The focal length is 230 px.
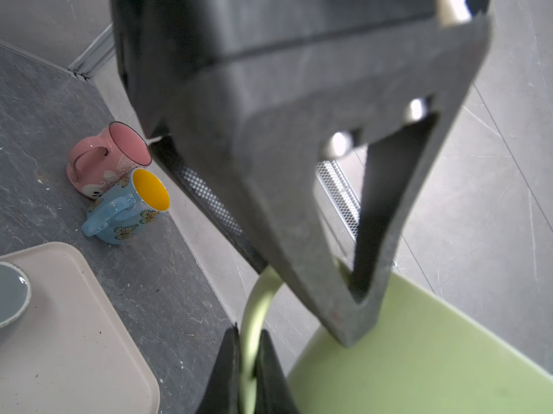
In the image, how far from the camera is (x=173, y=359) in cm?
39.2

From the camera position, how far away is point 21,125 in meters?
0.33

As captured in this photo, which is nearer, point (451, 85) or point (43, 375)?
point (451, 85)

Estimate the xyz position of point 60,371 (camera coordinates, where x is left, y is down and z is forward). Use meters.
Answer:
(0.249, 0.178, 0.238)

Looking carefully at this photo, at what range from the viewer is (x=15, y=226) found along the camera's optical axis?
262mm

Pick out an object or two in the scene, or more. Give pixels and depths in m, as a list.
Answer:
- blue mug [127, 215]: 0.345 m
- pink mug [105, 164]: 0.350 m

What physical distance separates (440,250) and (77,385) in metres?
0.71

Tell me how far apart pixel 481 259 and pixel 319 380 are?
2.234 feet

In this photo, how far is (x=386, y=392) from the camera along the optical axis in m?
0.07

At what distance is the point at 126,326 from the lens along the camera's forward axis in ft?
1.11

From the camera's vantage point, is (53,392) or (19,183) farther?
(19,183)

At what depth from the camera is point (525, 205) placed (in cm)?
57.2

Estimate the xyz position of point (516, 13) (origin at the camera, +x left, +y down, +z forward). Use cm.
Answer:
(-47.2, -36.0, 52.9)

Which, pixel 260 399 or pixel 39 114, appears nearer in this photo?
pixel 260 399

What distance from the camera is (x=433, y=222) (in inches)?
23.08

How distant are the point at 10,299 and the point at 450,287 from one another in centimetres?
76.8

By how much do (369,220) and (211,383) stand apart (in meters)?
0.06

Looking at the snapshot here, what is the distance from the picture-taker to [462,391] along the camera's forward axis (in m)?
0.07
